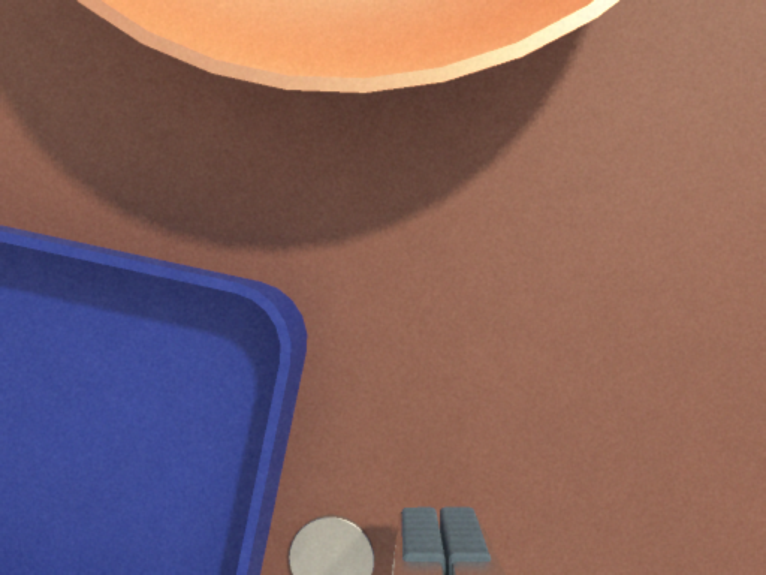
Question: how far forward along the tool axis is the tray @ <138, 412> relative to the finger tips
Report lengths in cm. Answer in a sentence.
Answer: Only counting the approach direction, the tray @ <138, 412> is forward of the fingertip plane by 1.8 cm.

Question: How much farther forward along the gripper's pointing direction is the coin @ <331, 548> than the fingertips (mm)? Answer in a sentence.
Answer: The along-axis distance from the fingertips to the coin @ <331, 548> works out to 17 mm.

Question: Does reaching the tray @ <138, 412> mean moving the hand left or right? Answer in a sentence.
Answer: To center on the tray @ <138, 412>, the arm must translate left.

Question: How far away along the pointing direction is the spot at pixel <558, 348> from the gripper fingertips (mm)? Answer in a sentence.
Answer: Counting only the direction the gripper points, the spot at pixel <558, 348> is ahead of the jaw tips by 16 mm.

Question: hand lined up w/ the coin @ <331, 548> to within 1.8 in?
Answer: Yes

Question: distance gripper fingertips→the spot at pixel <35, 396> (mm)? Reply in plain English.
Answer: Straight-line range from the fingertips to the spot at pixel <35, 396>: 128 mm.

